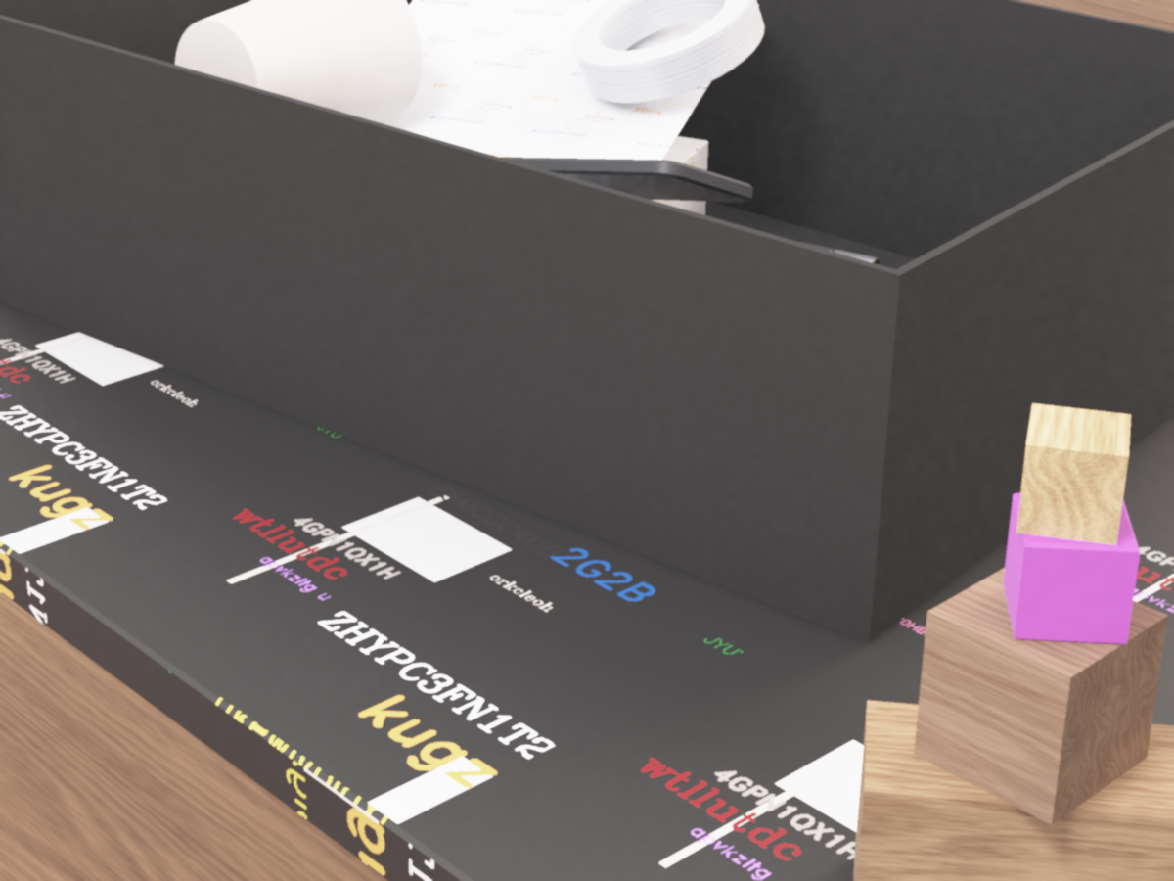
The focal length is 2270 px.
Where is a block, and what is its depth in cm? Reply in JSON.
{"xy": [1034, 703], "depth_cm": 73.6}
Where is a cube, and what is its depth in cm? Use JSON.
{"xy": [1070, 585], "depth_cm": 73.1}
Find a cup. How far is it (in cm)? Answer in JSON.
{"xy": [315, 52], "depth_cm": 119.1}
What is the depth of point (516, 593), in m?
1.011
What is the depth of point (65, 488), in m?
1.094
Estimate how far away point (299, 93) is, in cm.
118.9
